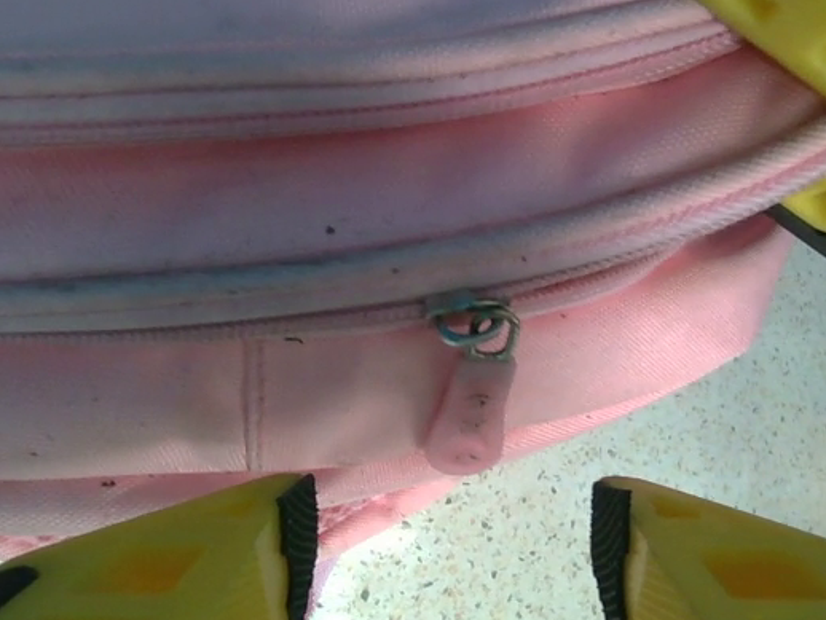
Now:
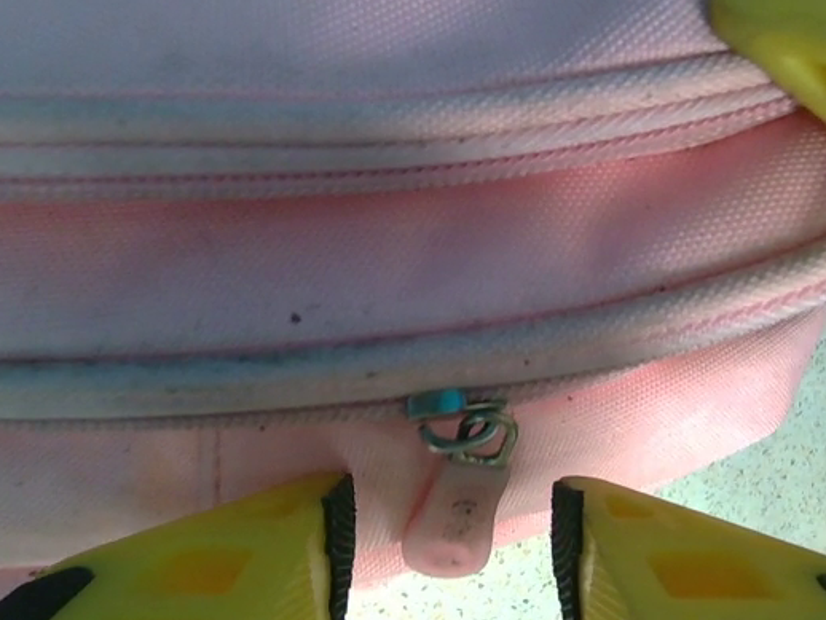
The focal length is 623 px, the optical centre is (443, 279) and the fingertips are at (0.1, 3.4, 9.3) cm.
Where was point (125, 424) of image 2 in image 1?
[189, 333]
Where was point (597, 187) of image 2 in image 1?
[575, 116]
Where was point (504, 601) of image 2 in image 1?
[512, 553]
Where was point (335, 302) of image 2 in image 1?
[362, 215]
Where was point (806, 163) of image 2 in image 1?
[746, 87]
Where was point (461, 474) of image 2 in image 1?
[474, 369]
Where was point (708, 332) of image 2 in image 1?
[674, 227]
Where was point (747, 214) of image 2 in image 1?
[699, 128]
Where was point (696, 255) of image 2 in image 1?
[659, 163]
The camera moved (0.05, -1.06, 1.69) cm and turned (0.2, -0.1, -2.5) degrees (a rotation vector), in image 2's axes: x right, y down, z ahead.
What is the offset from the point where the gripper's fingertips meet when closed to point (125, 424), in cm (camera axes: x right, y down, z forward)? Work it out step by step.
Match in image 1: (189, 333)
Lens distortion: small
Without the rotation = (189, 333) rotated by (-0.2, 0.1, 2.5) degrees = (188, 324)
Shift in y = 324 − 424 = -100 px
Pixels from centre = 324 − 279 = 45 px
Depth = (focal length × move down − pixels from centre × move ahead) / shift = (623 × (-1.06) − 45 × 1.69) / (-100) = (-660.38 − 76.05) / (-100) = -736.43 / (-100) = 7.4 cm
Right of the camera = (x − centre x) × depth / focal length = (125 − 443) × 7.4 / 623 = -3.8 cm
Down from the camera = (y − centre y) × depth / focal length = (424 − 279) × 7.4 / 623 = 1.7 cm
From the fingertips = (right, down, depth) − fingertips = (-3.8, 1.7, 7.4) − (0.1, 3.4, 9.3) = (-3.9, -1.7, -1.9) cm
Is that point where the fingertips would close? no
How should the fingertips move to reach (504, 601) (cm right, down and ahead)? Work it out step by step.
Match in image 1: (512, 553)
Lens distortion: small
Without the rotation = (512, 553) rotated by (-0.2, 0.1, 2.5) degrees = (501, 558)
Shift in y = 558 − 601 = -43 px
Pixels from centre = 558 − 279 = 279 px
Depth = (focal length × move down − pixels from centre × move ahead) / shift = (623 × (-1.06) − 279 × 1.69) / (-43) = (-660.38 − 471.51) / (-43) = -1131.89 / (-43) = 26.3 cm
Right of the camera = (x − centre x) × depth / focal length = (504 − 443) × 26.3 / 623 = 2.6 cm
Down from the camera = (y − centre y) × depth / focal length = (601 − 279) × 26.3 / 623 = 13.6 cm
From the fingertips = (right, down, depth) − fingertips = (2.6, 13.6, 26.3) − (0.1, 3.4, 9.3) = (2.5, 10.2, 17.0) cm
Is that point where the fingertips would close? no
